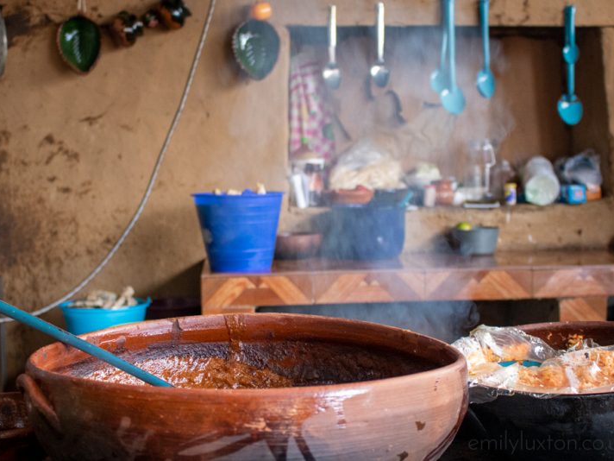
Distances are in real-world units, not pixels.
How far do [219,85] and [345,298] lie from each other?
165 cm

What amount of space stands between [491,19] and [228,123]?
1898mm

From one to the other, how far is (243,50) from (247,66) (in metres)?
0.11

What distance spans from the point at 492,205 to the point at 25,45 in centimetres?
325

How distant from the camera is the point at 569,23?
14.0ft

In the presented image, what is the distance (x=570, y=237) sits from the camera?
4391 millimetres

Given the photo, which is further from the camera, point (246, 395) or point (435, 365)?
point (435, 365)

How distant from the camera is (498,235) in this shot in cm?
434

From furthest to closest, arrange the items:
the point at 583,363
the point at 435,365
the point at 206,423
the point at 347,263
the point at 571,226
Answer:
the point at 571,226 → the point at 347,263 → the point at 583,363 → the point at 435,365 → the point at 206,423

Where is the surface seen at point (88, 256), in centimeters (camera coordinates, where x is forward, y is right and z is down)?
(409, -142, 17)

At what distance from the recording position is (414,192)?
14.8ft

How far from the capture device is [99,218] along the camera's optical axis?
4094 mm

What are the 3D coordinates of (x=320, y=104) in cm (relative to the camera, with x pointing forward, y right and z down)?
(480, 10, -95)

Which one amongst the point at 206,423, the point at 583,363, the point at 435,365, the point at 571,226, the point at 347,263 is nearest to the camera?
the point at 206,423

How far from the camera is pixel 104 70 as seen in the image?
4055 millimetres

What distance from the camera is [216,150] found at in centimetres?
413

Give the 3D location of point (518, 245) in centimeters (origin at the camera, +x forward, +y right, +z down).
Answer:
(437, 145, 10)

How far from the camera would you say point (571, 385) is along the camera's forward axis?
1.24 m

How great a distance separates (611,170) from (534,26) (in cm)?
112

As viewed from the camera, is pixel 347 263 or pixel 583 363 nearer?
pixel 583 363

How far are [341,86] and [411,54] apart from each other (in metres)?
0.58

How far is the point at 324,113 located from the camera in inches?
190
